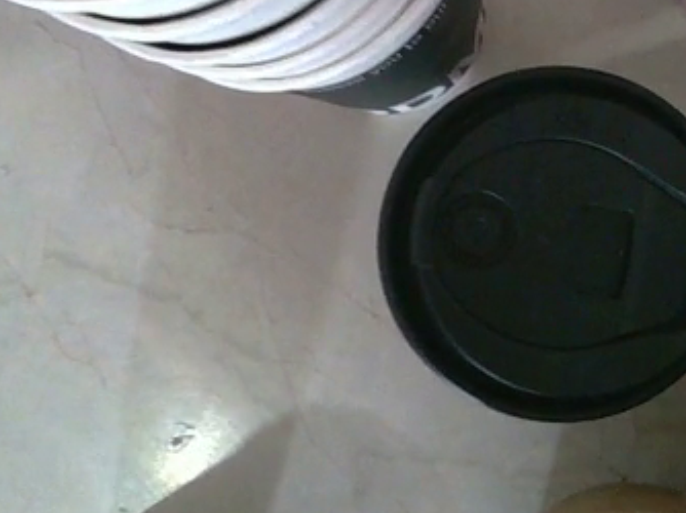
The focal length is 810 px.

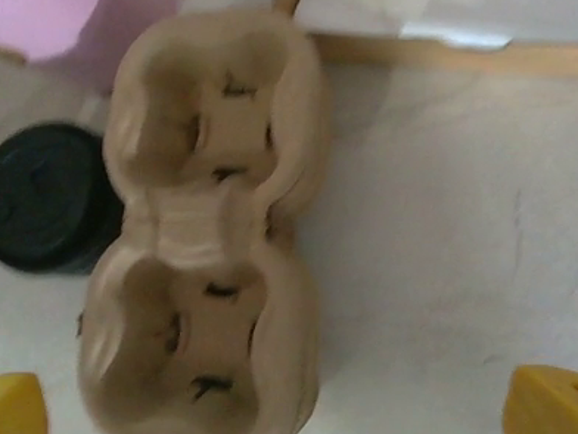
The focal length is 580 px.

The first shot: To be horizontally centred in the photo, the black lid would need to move left.
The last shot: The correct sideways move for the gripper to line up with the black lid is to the left.
